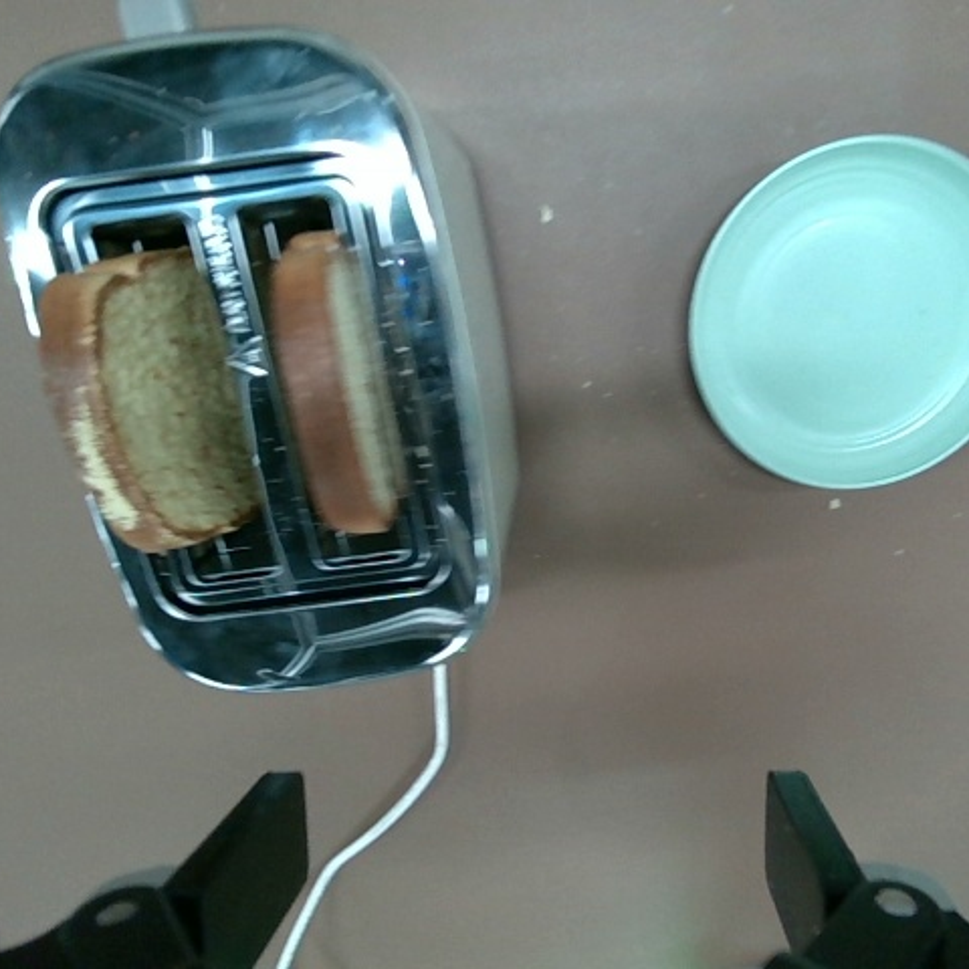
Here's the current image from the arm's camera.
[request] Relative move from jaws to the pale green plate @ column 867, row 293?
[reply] right: 0.175 m, then up: 0.154 m, then forward: 0.313 m
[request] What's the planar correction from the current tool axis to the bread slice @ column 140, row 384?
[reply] left: 0.142 m, then up: 0.090 m
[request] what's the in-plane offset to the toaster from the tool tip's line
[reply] left: 0.119 m, then up: 0.173 m
